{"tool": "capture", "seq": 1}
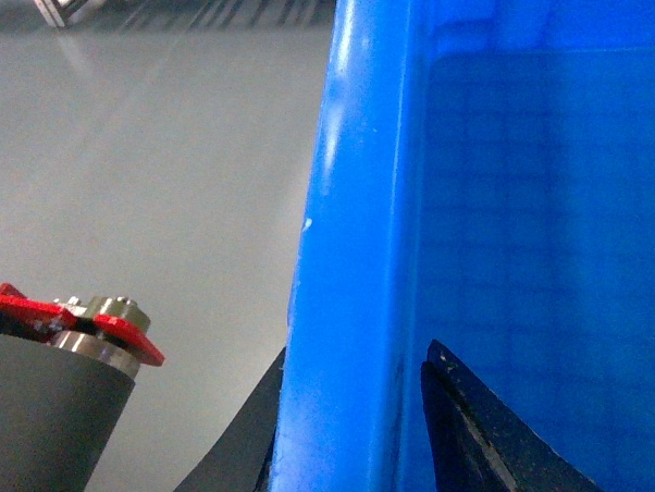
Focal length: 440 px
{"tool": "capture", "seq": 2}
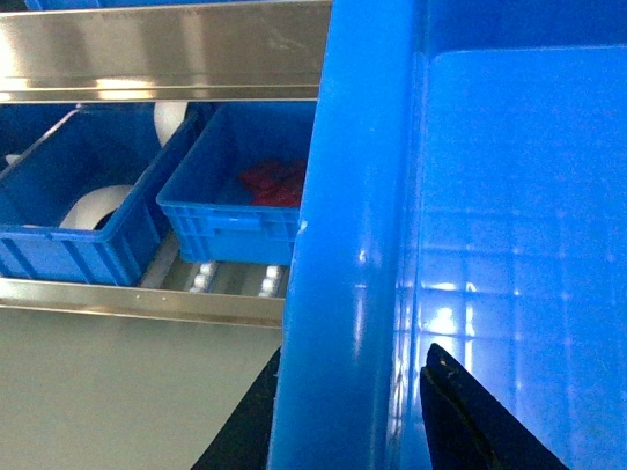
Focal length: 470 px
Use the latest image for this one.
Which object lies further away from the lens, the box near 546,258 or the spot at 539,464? The box near 546,258.
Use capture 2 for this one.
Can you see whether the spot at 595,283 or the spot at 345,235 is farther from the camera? The spot at 595,283.
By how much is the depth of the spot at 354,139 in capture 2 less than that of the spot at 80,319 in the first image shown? 0.329 m.
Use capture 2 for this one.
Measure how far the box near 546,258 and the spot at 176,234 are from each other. 0.816 m.
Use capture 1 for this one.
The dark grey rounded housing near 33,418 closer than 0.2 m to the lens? No.
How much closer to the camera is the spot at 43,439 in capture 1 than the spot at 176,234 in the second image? 0.626 m.
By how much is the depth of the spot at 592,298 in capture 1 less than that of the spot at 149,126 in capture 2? 0.974 m.
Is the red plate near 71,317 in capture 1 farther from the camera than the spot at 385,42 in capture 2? Yes.
